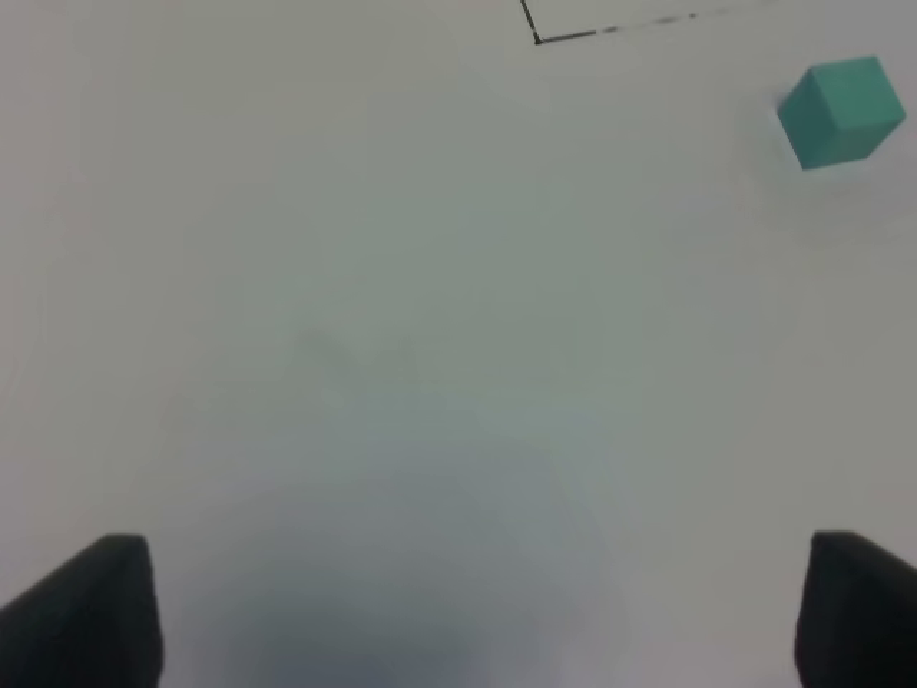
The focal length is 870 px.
Input: Move the jaws to point at the teal-green cube: how far each way? Give it in centimeters.
Output: right 18.7 centimeters, up 1.3 centimeters
Input: Distance the end effector must still advance to draw even with the teal-green cube? Give it in centimeters.
Output: 34.8 centimeters
